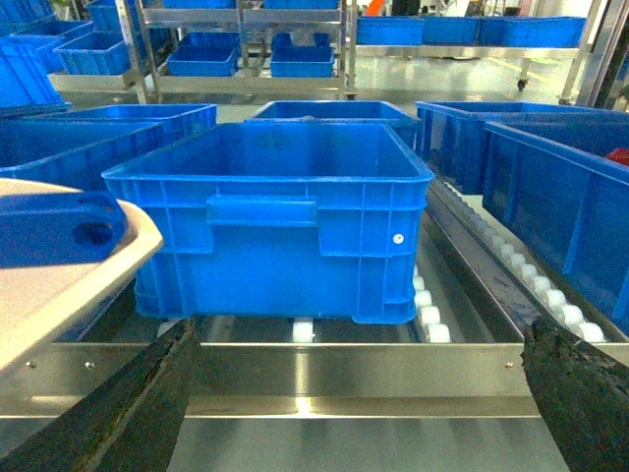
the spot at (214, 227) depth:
38.6 centimeters
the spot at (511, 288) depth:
47.4 centimeters
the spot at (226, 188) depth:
36.7 centimeters
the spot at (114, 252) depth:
26.3 centimeters
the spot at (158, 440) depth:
8.1 centimeters
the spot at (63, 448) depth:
6.1 centimeters
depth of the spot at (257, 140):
76.8 centimeters
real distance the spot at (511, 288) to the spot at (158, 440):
47.3 centimeters
